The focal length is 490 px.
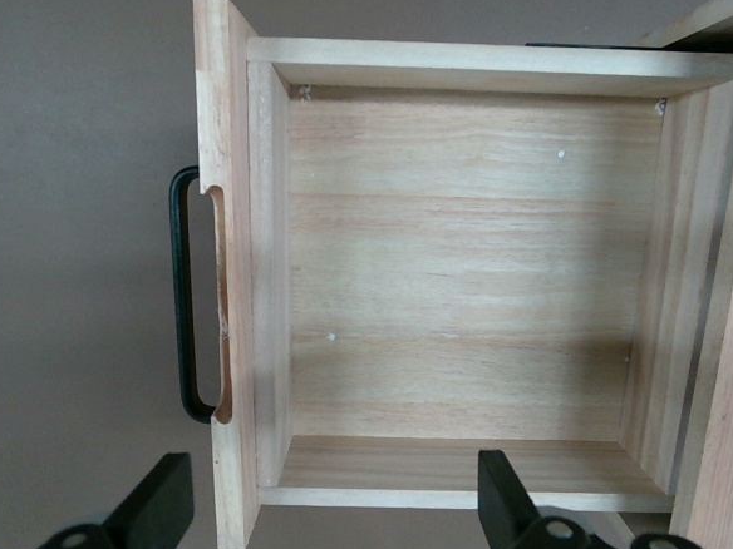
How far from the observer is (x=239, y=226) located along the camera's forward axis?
262 mm

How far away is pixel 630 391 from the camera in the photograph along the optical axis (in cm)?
36.8

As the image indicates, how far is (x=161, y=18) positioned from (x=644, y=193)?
1.630 feet

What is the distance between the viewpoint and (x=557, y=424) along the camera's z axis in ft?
1.253

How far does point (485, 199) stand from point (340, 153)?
4.21 inches

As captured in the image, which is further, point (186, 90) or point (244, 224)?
point (186, 90)

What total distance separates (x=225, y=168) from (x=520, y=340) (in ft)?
0.811

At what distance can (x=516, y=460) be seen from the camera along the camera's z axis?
1.172ft

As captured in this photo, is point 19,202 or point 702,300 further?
point 19,202

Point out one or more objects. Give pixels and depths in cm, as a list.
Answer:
- slim black bar handle (185, 312): 31.1 cm

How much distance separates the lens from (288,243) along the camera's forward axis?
34.2 centimetres

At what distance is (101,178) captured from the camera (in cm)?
54.8

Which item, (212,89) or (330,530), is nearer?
(212,89)

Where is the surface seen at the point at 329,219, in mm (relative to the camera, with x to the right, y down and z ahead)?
(-26, -39, 348)

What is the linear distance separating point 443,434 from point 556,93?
26.4 centimetres

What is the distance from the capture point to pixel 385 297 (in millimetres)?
360

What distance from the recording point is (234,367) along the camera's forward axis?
271 millimetres

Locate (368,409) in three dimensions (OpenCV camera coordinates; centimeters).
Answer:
(0.2, 10.5, 37.9)
